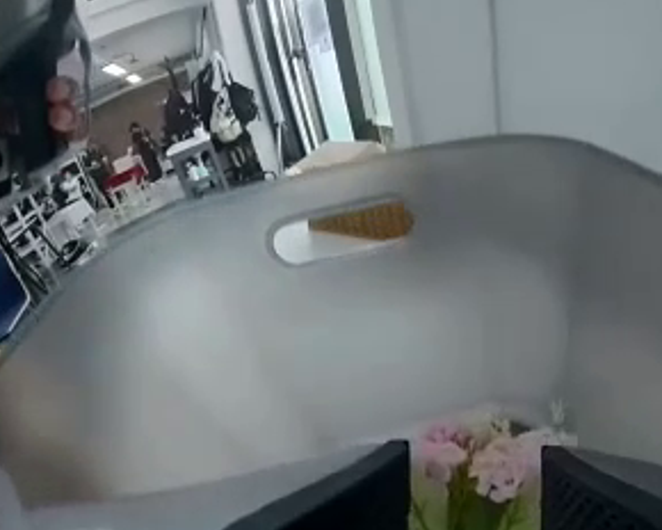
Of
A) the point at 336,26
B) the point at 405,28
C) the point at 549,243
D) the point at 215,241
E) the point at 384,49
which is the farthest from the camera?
the point at 336,26

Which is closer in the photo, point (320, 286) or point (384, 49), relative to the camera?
point (320, 286)

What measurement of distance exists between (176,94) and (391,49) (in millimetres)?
4506

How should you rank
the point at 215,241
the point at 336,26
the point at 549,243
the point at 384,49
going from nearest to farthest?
1. the point at 549,243
2. the point at 215,241
3. the point at 384,49
4. the point at 336,26

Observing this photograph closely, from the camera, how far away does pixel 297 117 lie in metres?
3.127

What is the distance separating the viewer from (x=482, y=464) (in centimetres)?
14.5

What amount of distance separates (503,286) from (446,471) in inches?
4.50

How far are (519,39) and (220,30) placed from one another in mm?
4294

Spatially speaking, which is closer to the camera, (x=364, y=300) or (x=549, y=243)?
(x=549, y=243)

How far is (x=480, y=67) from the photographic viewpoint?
529 millimetres

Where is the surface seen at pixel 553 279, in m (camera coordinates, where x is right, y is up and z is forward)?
(0.128, -0.008, 0.174)

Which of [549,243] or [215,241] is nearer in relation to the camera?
[549,243]

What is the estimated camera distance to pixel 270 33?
2.943 metres

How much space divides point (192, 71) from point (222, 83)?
2.781ft

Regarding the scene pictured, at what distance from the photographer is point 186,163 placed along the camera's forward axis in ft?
11.906

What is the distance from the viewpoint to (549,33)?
1.218ft

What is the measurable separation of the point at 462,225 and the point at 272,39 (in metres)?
3.458

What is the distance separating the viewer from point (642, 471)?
0.047 metres

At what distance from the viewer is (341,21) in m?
1.601

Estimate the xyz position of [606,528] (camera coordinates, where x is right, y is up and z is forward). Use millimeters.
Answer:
(52, -58, 45)

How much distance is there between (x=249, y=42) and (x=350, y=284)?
4560mm

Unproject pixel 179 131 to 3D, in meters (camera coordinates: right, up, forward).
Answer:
(-1.874, 1.541, 4.226)

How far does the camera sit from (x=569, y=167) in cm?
13.5
